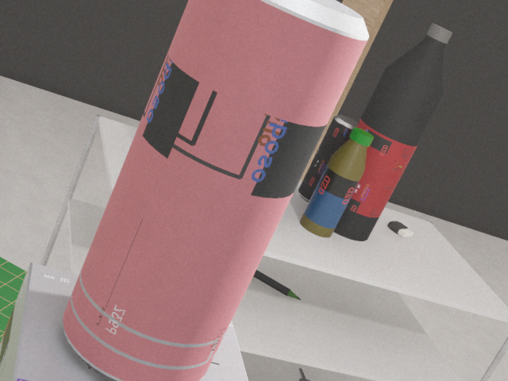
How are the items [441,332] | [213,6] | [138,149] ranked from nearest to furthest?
[213,6] < [138,149] < [441,332]

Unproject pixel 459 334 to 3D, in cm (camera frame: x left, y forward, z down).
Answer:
(-73.9, 282.2, 51.9)

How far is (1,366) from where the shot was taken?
10.95 inches

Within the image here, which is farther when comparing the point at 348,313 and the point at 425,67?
the point at 348,313

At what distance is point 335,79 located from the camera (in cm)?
22.2

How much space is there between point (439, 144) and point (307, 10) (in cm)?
380.8

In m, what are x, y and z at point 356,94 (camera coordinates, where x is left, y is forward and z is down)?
(-0.482, 3.671, -0.452)

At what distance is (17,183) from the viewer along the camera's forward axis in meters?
2.43

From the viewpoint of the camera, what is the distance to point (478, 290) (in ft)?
3.74

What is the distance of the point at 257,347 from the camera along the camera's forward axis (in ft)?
3.33

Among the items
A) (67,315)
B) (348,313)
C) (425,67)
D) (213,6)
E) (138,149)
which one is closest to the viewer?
(213,6)

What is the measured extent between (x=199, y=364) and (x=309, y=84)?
10.0 cm

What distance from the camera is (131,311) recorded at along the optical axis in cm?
23.8

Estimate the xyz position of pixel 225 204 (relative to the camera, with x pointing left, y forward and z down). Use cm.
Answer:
(0.8, 22.5, 0.4)

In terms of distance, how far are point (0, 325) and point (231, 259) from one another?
359mm

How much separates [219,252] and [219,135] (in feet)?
0.12

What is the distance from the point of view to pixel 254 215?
9.10 inches

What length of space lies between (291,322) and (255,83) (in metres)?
0.93

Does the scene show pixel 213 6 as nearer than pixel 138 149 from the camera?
Yes

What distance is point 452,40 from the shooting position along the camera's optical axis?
3.67 metres

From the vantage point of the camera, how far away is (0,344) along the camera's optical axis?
30.6 cm

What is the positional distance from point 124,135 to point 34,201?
1.37 m

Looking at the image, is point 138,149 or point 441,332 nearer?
point 138,149
